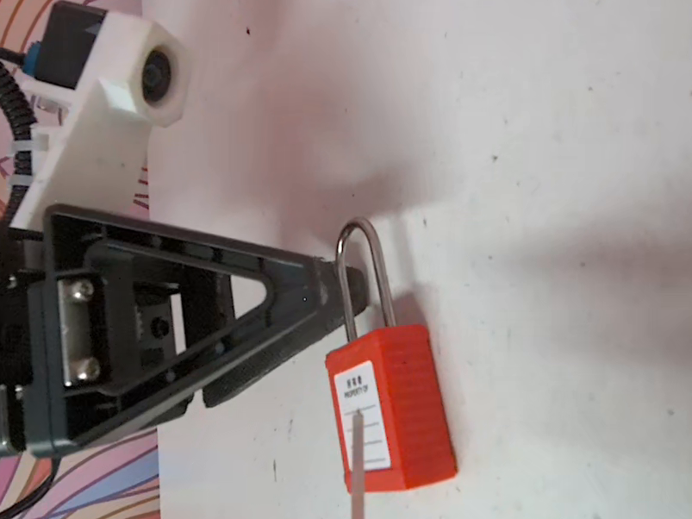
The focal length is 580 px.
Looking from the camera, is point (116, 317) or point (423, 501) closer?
point (116, 317)

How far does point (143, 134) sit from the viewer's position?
0.231m

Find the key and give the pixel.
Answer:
(356, 509)

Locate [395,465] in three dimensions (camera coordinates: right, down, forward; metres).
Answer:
(0.014, 0.056, 0.170)

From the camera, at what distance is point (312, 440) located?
0.885 ft

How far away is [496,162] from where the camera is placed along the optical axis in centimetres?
15.8

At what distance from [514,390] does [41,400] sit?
13.0 cm

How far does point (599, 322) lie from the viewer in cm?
13.1

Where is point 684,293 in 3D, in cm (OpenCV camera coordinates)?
(6.7, 0.6, 11.4)

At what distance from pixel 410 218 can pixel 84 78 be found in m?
0.124

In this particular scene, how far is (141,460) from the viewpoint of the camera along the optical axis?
651 millimetres

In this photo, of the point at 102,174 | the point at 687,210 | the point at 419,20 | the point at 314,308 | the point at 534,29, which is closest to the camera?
the point at 687,210

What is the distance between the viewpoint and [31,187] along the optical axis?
20.1 centimetres

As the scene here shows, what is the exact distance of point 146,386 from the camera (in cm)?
16.8

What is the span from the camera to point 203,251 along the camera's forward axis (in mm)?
173

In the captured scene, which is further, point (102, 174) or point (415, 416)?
point (102, 174)

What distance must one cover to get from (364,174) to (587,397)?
116mm
